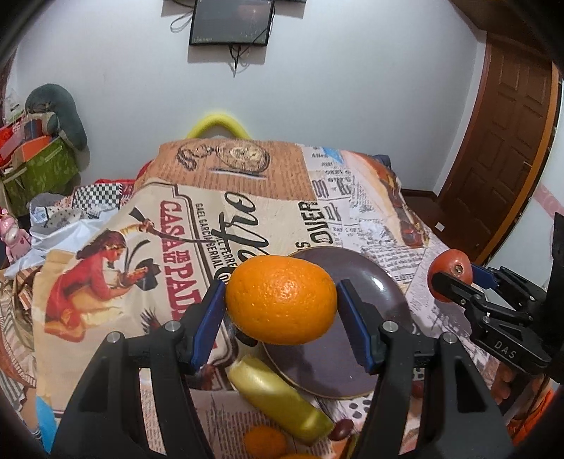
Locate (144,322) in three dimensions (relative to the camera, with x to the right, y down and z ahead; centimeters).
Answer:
(-14.8, 10.1, 18.1)

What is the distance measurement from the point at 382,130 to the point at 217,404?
1.64m

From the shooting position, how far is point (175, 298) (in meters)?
0.21

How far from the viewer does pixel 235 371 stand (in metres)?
0.15

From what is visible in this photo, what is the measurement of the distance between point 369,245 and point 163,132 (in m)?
1.20

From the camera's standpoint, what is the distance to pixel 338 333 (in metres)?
0.22

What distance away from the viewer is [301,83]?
1.02 m

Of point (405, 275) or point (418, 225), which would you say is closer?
point (405, 275)

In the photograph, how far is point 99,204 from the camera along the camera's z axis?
0.51 meters

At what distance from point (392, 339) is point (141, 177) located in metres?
0.66

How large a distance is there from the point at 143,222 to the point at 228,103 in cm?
100.1

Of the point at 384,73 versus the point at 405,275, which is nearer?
the point at 405,275

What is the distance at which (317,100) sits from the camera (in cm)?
110.8

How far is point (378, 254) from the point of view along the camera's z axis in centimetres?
33.1

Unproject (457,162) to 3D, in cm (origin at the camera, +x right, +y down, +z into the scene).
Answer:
(163.9, -61.0, 148.2)

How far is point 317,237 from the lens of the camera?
347 mm

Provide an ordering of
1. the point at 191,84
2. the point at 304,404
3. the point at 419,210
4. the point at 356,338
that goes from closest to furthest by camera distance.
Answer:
the point at 356,338 → the point at 304,404 → the point at 191,84 → the point at 419,210

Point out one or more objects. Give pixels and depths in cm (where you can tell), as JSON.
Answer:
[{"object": "yellow-green fruit", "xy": [278, 399], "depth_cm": 14.0}, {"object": "printed newspaper-pattern cloth", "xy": [116, 282], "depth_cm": 19.6}, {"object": "large orange", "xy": [280, 299], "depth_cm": 9.7}, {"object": "wooden door", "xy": [508, 148]}, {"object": "cluttered green box", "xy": [38, 169]}, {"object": "wall-mounted screen", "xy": [231, 22]}]
